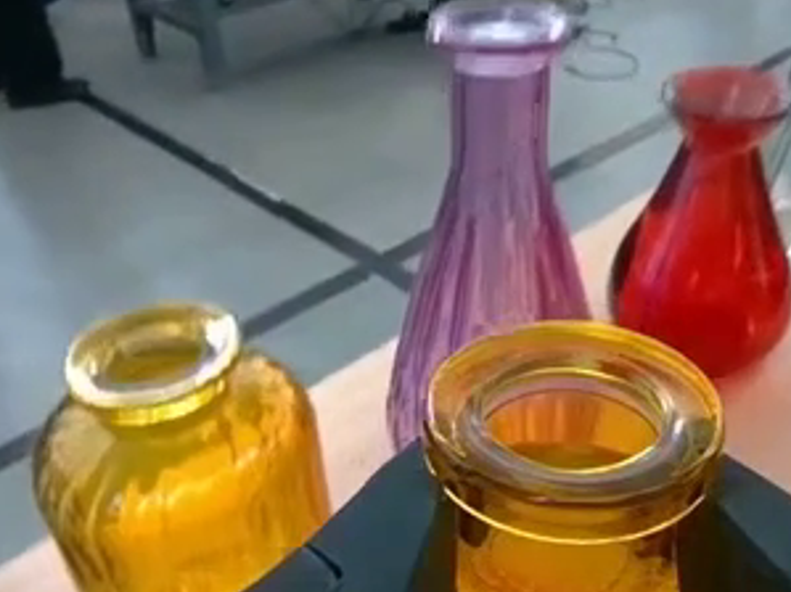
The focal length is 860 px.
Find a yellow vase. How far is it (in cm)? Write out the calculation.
Position in the image: (178, 455)
Opposite edges: (49, 522), (307, 399)
Apparent size = √((307 − 49)² + (522 − 399)²) = 286 px
Physical size ≈ 5.7 cm
Distance from the camera = focal length × physical size ÷ apparent size = 860 × 5.7 ÷ 286 = 17.1 cm
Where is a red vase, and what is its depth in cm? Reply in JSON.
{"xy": [699, 273], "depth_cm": 29.4}
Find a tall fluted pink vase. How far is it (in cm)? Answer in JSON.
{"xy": [501, 273], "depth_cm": 22.3}
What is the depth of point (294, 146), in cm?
282.8
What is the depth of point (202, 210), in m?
2.477
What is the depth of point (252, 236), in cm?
236.3
